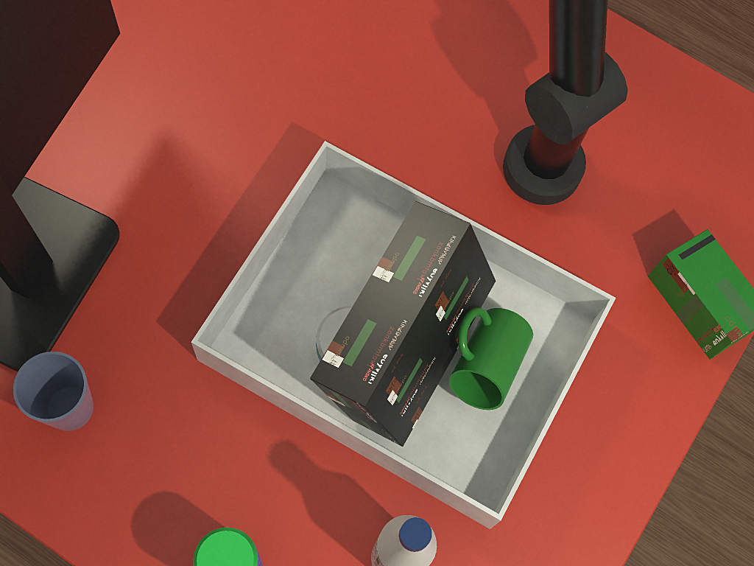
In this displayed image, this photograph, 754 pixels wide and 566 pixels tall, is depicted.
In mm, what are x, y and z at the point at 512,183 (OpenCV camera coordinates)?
(175, -127, 1371)

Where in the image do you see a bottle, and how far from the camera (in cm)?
(405, 543), 99.9 cm

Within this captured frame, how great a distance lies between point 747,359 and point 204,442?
133.2cm

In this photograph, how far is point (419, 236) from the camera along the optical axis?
1160mm

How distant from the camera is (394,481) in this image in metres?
1.25

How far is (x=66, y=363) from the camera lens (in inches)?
47.01

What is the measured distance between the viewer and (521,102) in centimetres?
143.3

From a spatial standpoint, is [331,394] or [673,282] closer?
[331,394]

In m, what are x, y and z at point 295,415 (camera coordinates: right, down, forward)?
(-0.096, 0.156, 1.260)

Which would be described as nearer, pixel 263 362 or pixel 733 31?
pixel 263 362

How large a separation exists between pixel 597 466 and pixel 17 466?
2.226ft

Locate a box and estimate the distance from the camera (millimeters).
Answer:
(706, 292), 1271 millimeters

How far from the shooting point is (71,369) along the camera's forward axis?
1.21 metres

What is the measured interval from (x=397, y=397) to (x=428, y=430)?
0.12 m

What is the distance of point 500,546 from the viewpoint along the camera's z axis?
123.1 centimetres

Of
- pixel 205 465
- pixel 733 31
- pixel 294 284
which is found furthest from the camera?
pixel 733 31

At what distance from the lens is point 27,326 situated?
1.28m

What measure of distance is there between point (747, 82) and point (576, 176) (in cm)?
123.2

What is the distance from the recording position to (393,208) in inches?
53.76
